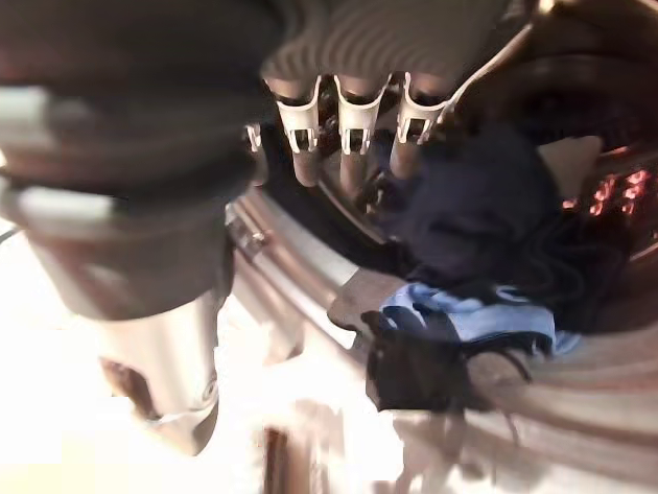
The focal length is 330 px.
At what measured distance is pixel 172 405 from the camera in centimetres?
7.7

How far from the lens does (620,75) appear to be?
5.84 inches

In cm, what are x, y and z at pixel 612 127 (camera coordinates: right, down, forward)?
(12.4, -5.2, 15.3)

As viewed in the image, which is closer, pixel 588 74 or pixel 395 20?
pixel 395 20

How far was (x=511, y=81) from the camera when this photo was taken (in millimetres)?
166

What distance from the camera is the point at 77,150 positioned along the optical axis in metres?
0.04

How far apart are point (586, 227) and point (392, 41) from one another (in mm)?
126

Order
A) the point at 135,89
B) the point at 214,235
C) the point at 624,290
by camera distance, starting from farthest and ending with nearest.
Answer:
the point at 624,290
the point at 214,235
the point at 135,89

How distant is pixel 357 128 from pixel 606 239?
0.360ft

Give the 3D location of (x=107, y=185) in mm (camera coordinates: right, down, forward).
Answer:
(-33, -9, 48)

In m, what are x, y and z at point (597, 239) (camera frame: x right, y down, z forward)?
(0.109, -0.003, 0.140)

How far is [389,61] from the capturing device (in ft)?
0.23

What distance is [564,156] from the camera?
14.9 centimetres

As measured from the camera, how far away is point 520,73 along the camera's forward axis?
16.4cm

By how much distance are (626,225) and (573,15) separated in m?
0.09

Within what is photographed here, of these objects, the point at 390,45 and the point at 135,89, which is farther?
the point at 390,45

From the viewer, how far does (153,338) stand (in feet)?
0.22

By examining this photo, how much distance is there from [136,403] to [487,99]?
0.628 feet

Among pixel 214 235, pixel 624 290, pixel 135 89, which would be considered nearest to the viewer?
pixel 135 89

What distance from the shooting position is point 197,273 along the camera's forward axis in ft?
0.21

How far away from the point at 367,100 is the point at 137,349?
105mm

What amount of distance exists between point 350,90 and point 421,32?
0.05 metres

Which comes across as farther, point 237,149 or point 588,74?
point 588,74
